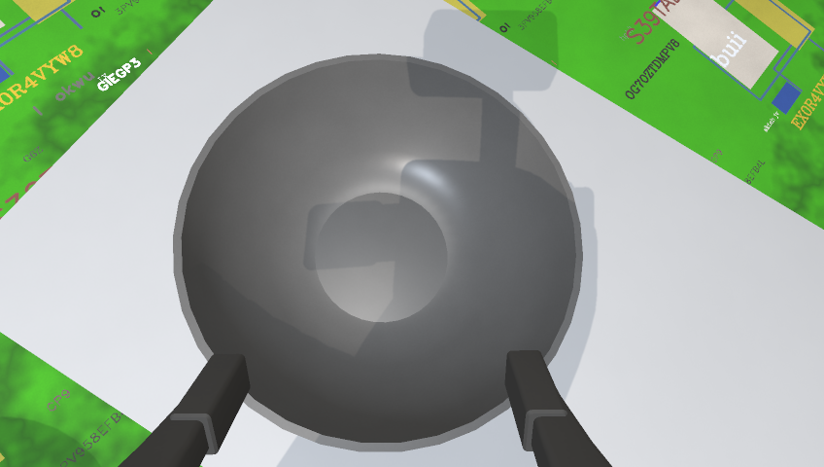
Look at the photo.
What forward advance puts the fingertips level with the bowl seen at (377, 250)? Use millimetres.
115 millimetres
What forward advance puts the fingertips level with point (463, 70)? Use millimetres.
187 millimetres
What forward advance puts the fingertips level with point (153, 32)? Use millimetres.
176 millimetres
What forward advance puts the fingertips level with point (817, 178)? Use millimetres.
175 millimetres
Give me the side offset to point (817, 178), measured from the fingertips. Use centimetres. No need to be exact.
25 centimetres to the right
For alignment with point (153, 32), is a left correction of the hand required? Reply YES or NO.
YES
